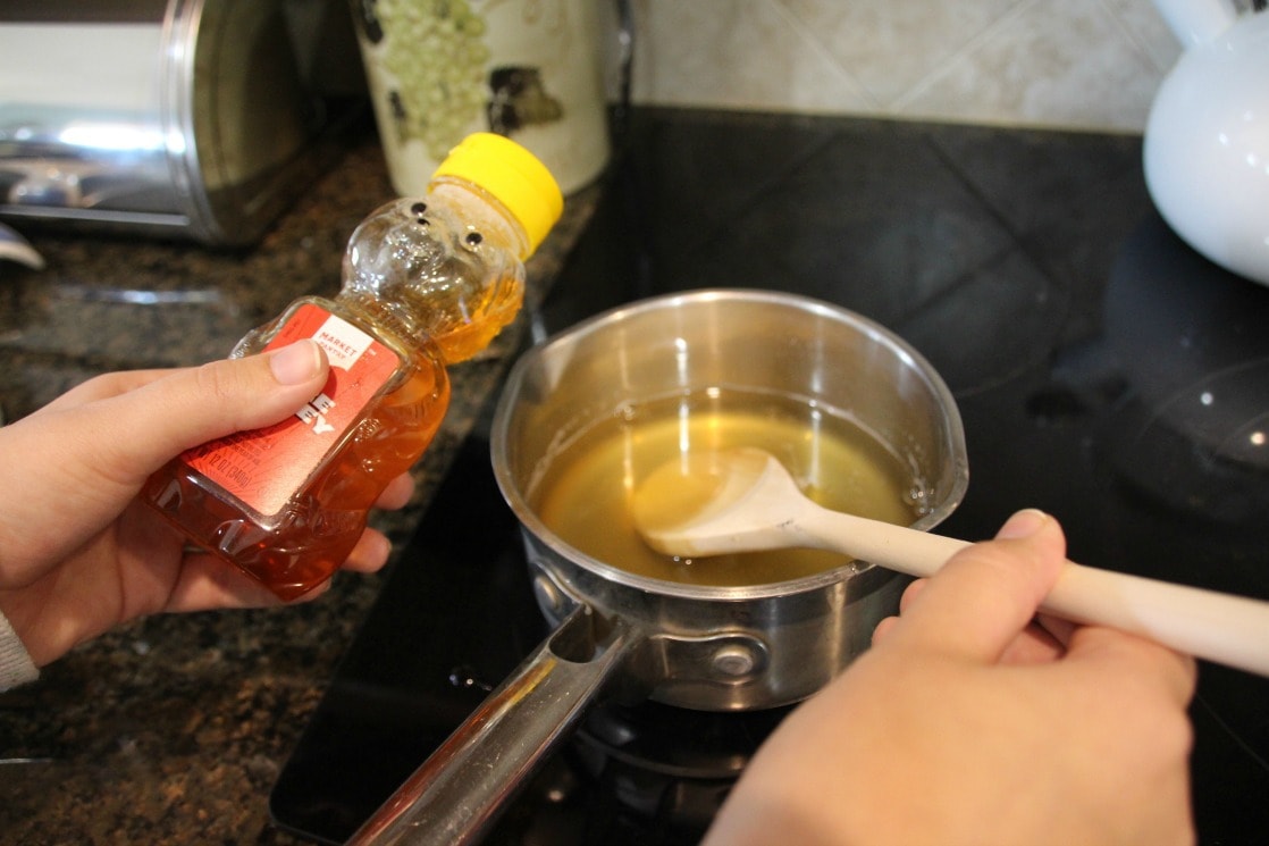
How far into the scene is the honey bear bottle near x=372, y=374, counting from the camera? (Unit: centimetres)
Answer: 40.4 centimetres.
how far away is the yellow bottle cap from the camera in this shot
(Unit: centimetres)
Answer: 42.9 centimetres.
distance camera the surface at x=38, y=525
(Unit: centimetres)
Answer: 40.4 centimetres.
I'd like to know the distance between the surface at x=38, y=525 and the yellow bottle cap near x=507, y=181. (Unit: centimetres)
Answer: 17.7 centimetres.
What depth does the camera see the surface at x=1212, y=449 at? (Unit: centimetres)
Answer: 51.3 centimetres.
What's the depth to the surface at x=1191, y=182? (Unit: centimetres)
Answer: 55.2 centimetres.
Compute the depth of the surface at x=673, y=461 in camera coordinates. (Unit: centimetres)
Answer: 53.0 centimetres.
